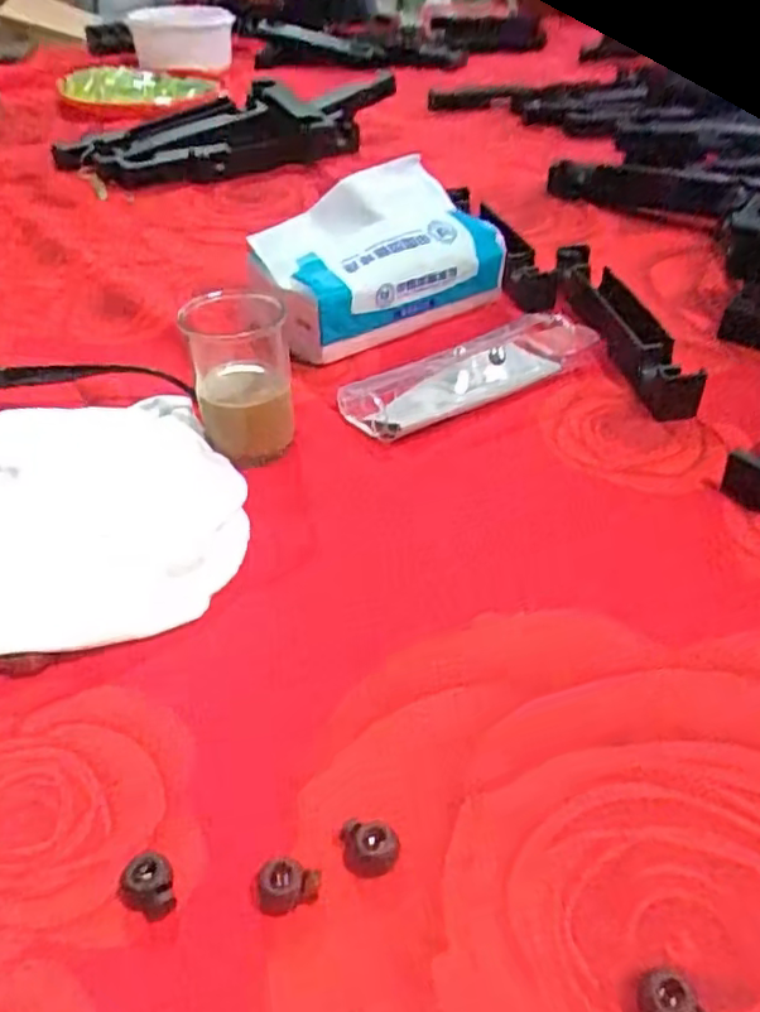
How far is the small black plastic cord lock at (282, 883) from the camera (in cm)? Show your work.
Edge pixels: (254, 887), (319, 887)
Physical span ≈ 2.1 cm
Span in pixels = 319 − 254 = 65 px
Focal length ≈ 760 px
Distance = focal length × physical span ÷ span in pixels = 760 × 2.1 ÷ 65 = 24.6 cm
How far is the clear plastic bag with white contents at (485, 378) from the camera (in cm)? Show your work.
Edge pixels: (348, 423), (591, 329)
Physical span ≈ 15.5 cm
Span in pixels = √((591 − 348)² + (423 − 329)²) = 261 px
Distance = focal length × physical span ÷ span in pixels = 760 × 15.5 ÷ 261 = 45.1 cm
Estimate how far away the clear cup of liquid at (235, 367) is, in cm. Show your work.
Edge pixels: (222, 289), (263, 464)
Physical span ≈ 9.5 cm
Span in pixels = √((263 − 222)² + (464 − 289)²) = 180 px
Distance = focal length × physical span ÷ span in pixels = 760 × 9.5 ÷ 180 = 40.1 cm
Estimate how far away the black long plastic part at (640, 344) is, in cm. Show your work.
Edge pixels: (556, 257), (697, 413)
Physical span ≈ 13.3 cm
Span in pixels = √((697 − 556)² + (413 − 257)²) = 210 px
Distance = focal length × physical span ÷ span in pixels = 760 × 13.3 ÷ 210 = 48.1 cm
